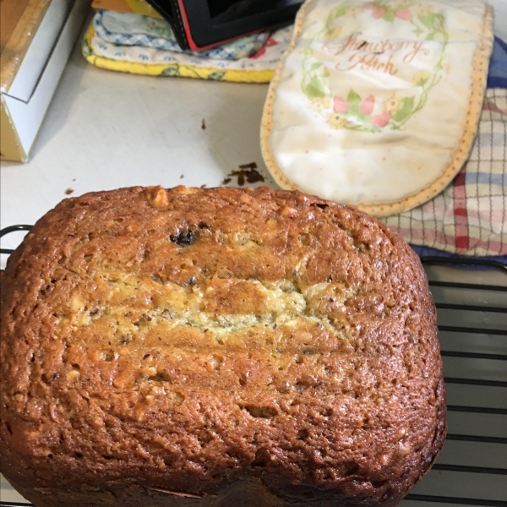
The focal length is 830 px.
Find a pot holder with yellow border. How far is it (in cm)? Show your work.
Location: (185, 60)
Opposite edges: (84, 55), (278, 62)
Apparent span = sqrt((278 - 84)^2 + (62 - 55)^2) = 194 px
Real span: about 17.5 cm
Distance = focal length * real span / apparent span = 830 * 17.5 / 194 = 74.9 cm
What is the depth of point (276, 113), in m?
0.707
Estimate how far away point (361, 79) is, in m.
0.706
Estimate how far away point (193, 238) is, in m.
0.535
